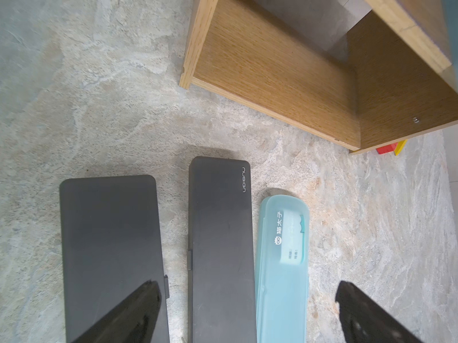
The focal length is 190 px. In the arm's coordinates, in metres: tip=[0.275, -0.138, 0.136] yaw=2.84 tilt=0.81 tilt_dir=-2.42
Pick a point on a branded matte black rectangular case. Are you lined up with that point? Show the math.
Branded matte black rectangular case: pixel (221, 267)
Going straight down, the gripper lands at: (197, 255)
Gap right in the picture ≈ 0.025 m
Gap up in the picture ≈ -0.013 m
Picture right, in the arm's axes = (cos(yaw), sin(yaw)) = (cos(2.84), sin(2.84)) = (-0.955, 0.297)
Picture up, in the arm's axes = (-sin(yaw), cos(yaw)) = (-0.297, -0.955)
Move = gap right × picture right + gap up × picture up = 0.025 × (-0.955, 0.297) + (-0.013) × (-0.297, -0.955) = (-0.020, 0.020) m
Goal = tip + move = (0.275, -0.138) + (-0.020, 0.020) = (0.255, -0.118) m
Distance to move = √((-0.020)² + 0.020²) = 0.028 m
Lined up (within 0.02 m)? 0.028 ≥ 0.02, so no
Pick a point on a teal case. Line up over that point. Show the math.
Teal case: pixel (284, 216)
Going straight down, the gripper lands at: (197, 255)
Gap right in the picture ≈ 0.110 m
Gap up in the picture ≈ 0.035 m
Picture right, in the arm's axes = (cos(yaw), sin(yaw)) = (cos(2.84), sin(2.84)) = (-0.955, 0.297)
Picture up, in the arm's axes = (-sin(yaw), cos(yaw)) = (-0.297, -0.955)
Move = gap right × picture right + gap up × picture up = 0.110 × (-0.955, 0.297) + 0.035 × (-0.297, -0.955) = (-0.115, -0.001) m
Goal = tip + move = (0.275, -0.138) + (-0.115, -0.001) = (0.160, -0.139) m
Distance to move = √((-0.115)² + (-0.001)²) = 0.115 m
Lined up before moving (within 0.02 m)? 0.115 ≥ 0.02, so no
